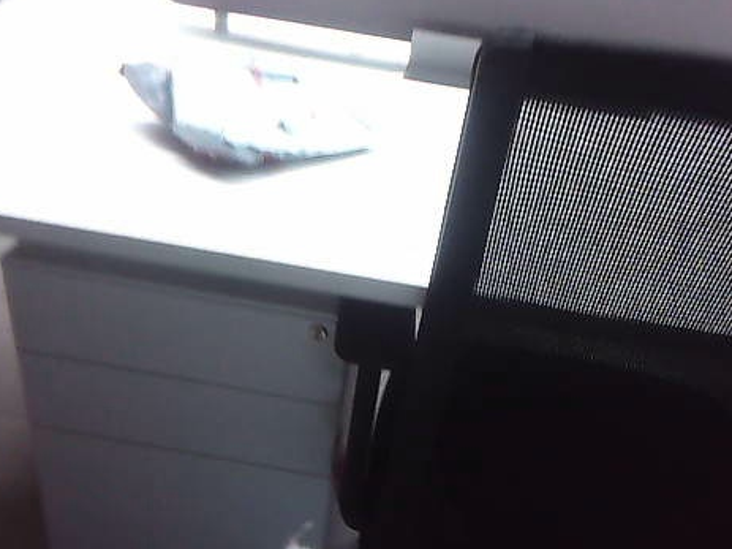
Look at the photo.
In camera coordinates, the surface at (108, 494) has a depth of 107.6 cm.
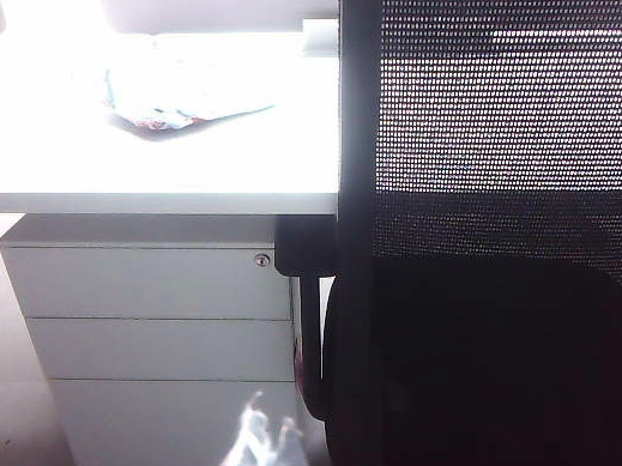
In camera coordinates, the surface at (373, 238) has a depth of 51.6 cm.
